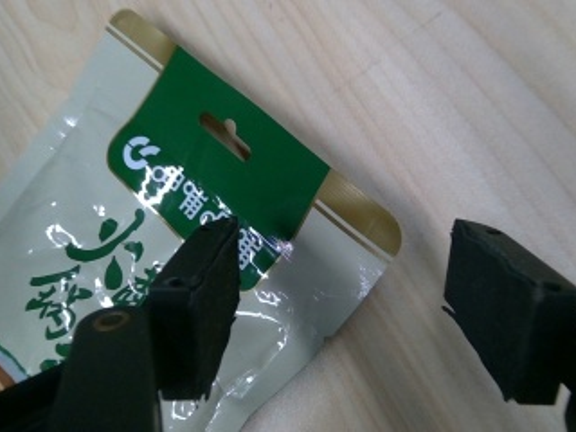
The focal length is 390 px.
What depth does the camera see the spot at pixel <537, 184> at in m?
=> 0.116
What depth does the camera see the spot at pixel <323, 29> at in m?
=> 0.137
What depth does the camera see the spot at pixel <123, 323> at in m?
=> 0.065
